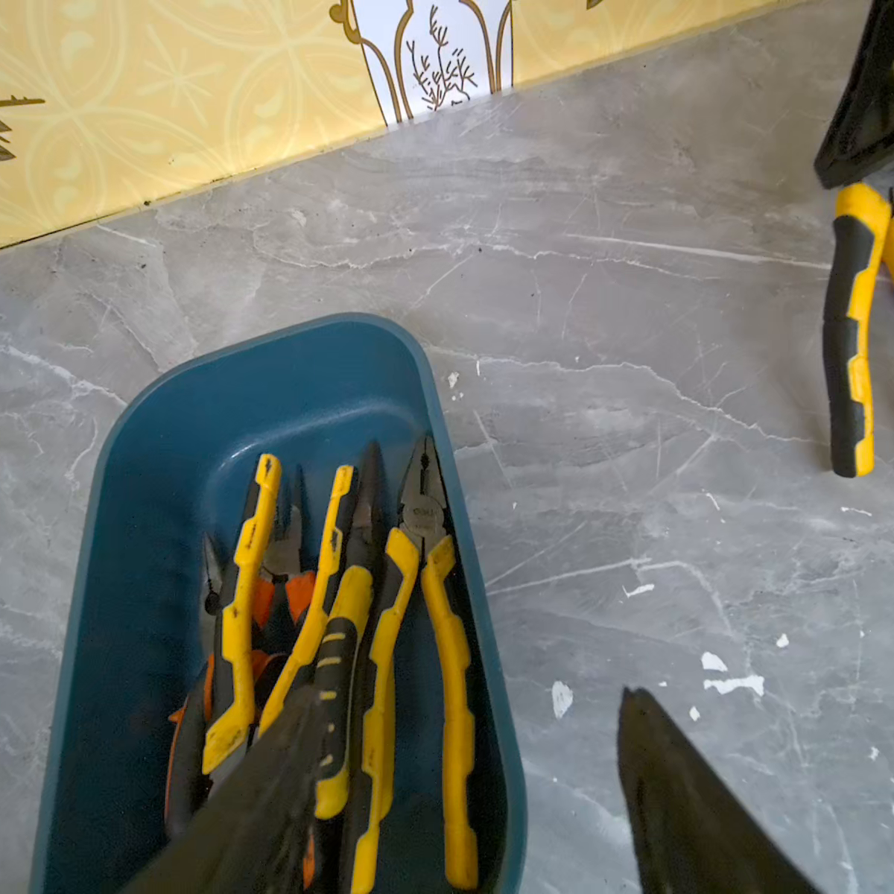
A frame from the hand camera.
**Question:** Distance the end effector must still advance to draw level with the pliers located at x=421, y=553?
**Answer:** Something like 0.121 metres.

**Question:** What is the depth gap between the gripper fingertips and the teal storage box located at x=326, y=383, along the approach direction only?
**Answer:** 0.204 metres along the approach axis.

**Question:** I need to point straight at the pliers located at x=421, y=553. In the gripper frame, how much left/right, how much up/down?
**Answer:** It's 0.019 metres left and 0.064 metres down in the gripper's frame.

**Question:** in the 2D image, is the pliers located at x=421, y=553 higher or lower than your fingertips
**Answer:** In the 2D image, the pliers located at x=421, y=553 appears higher than the fingertips.

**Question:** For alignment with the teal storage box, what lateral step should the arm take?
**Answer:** Should be 0.078 metres left.

